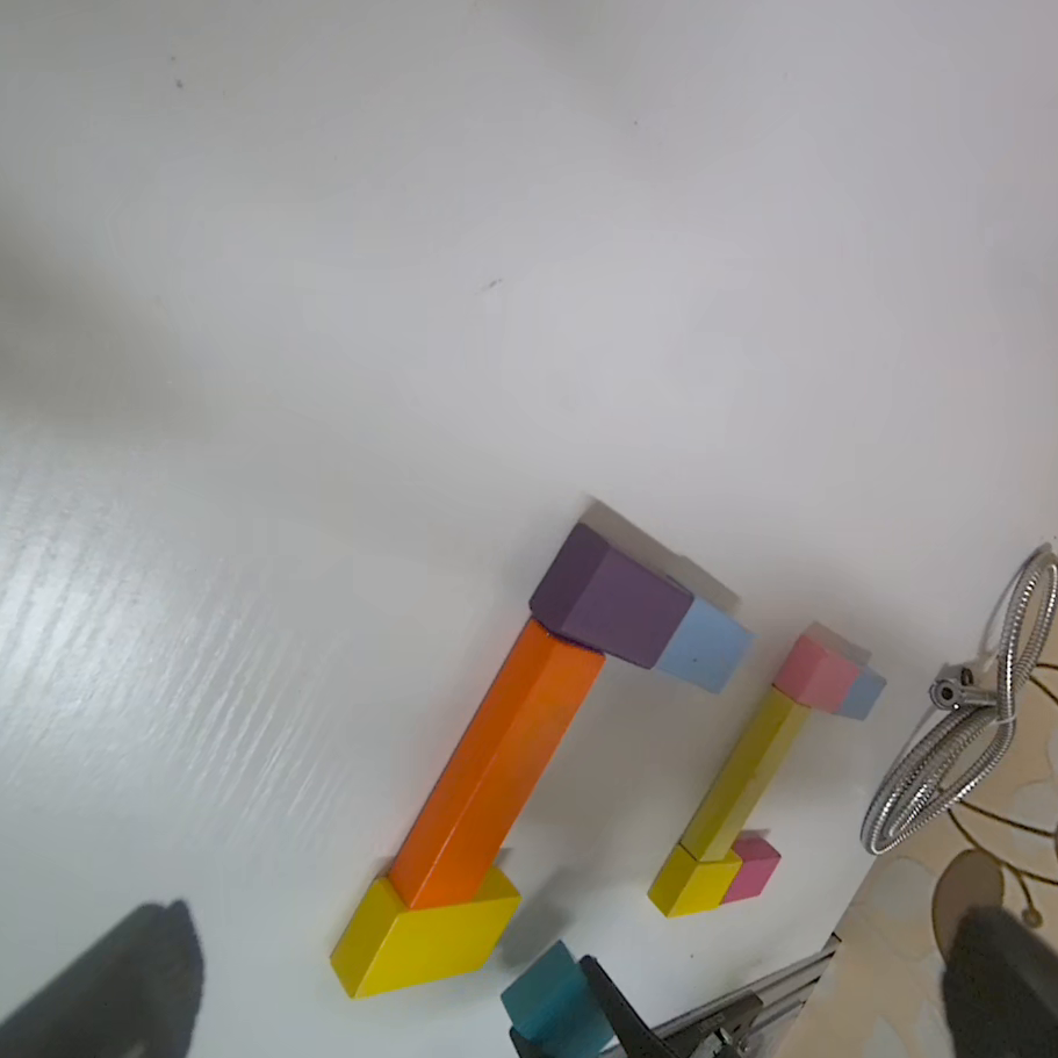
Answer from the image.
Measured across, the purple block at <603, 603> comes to 28 millimeters.
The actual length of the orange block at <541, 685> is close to 90 millimeters.
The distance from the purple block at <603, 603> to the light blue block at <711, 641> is 74 millimeters.
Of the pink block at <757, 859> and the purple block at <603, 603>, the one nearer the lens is the purple block.
